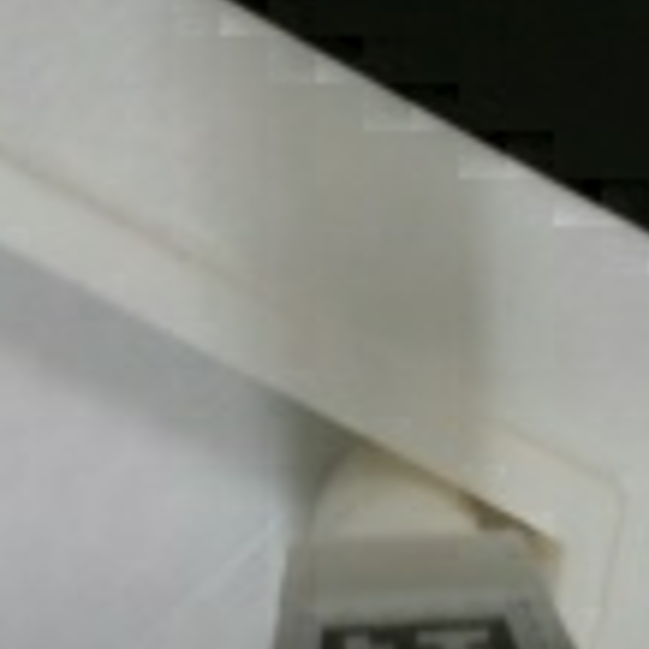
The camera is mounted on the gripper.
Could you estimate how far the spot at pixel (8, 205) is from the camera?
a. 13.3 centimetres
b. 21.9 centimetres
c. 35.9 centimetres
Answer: a
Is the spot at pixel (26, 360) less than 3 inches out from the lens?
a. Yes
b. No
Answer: b
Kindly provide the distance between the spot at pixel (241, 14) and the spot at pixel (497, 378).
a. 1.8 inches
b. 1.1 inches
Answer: a
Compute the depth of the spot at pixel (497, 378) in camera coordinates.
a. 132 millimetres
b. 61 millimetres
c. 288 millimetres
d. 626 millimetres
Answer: a
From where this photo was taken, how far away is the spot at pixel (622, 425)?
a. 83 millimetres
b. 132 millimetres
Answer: b
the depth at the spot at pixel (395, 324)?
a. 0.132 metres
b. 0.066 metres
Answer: a
